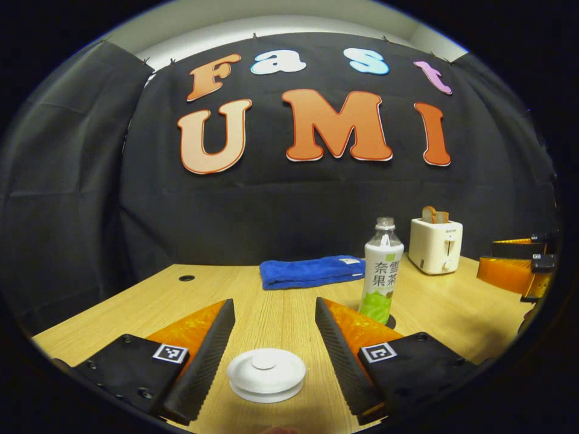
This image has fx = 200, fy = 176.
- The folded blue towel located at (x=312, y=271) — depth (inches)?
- Approximately 21.5 in.
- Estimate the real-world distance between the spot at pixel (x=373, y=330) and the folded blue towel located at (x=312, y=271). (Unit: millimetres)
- That's roughly 474 mm.
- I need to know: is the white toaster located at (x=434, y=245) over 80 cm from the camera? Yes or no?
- no
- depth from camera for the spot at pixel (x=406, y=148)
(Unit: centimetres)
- Looks like 55.7 cm.
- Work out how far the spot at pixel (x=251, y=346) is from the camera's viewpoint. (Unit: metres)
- I'd estimate 0.264 m.
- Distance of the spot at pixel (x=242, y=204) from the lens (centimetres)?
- It's 67.7 cm away.
